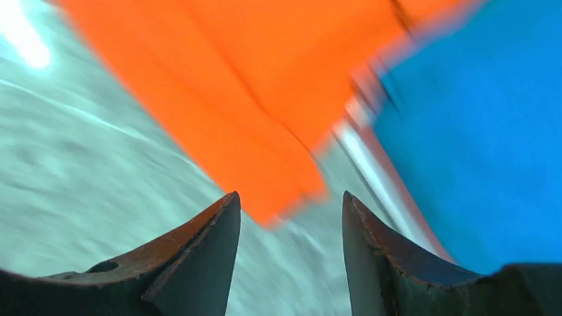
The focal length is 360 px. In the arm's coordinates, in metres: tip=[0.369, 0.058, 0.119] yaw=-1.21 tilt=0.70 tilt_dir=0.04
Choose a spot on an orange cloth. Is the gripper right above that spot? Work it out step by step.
Orange cloth: at (236, 38)
Spot straight below the gripper: (257, 151)
Error right in the image ≈ -0.012 m
Error up in the image ≈ 0.074 m
Image right, in the arm's axes = (cos(yaw), sin(yaw)) = (cos(-1.21), sin(-1.21)) = (0.353, -0.936)
Image up, in the arm's axes = (-sin(yaw), cos(yaw)) = (0.936, 0.353)
Move = error right * image right + error up * image up = -0.012 * (0.353, -0.936) + 0.074 * (0.936, 0.353) = (0.065, 0.037) m
New position = tip + move = (0.369, 0.058) + (0.065, 0.037) = (0.434, 0.095) m
Length of the move = sqrt(0.065^2 + 0.037^2) = 0.075 m
Lined up (within 0.02 m)? 0.075 >= 0.02, so no
